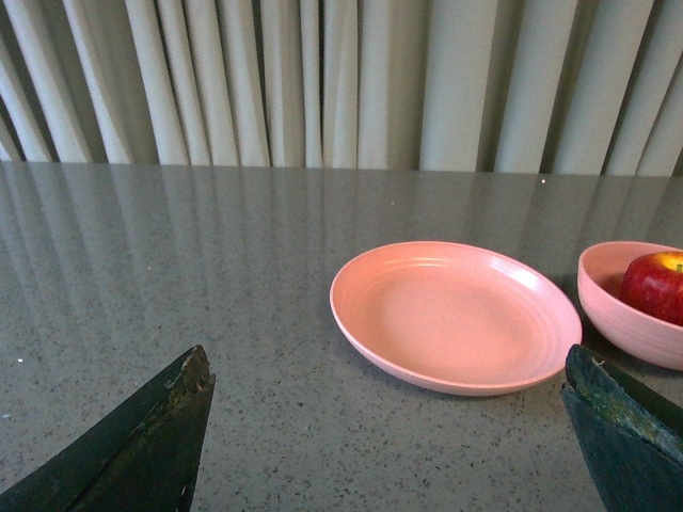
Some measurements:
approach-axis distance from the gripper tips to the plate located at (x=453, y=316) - 21.3 centimetres
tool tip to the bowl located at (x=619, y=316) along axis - 15.7 centimetres
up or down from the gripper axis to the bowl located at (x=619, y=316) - Down
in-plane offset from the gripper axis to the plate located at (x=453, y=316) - Right by 8.6 centimetres; down by 15.1 centimetres
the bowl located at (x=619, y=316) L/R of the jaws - Right
